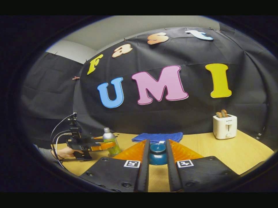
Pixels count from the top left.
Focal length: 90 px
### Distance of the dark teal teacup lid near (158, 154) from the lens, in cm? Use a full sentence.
Seen from the camera, the dark teal teacup lid near (158, 154) lies at a depth of 10.1 cm.

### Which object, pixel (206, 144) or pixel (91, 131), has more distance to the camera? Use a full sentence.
Between pixel (206, 144) and pixel (91, 131), the one lying at greater depth is pixel (91, 131).

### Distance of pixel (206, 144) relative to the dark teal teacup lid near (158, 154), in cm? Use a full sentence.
The actual distance between the dark teal teacup lid near (158, 154) and pixel (206, 144) is close to 39.0 cm.

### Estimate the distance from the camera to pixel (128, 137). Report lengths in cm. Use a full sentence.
The distance between the camera and pixel (128, 137) comes out to 75.3 cm.

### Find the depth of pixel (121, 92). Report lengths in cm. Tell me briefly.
Pixel (121, 92) sits 74.0 cm from the camera.

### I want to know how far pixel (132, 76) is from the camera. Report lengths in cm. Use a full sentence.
From the viewpoint of this photo, pixel (132, 76) is 65.5 cm away.

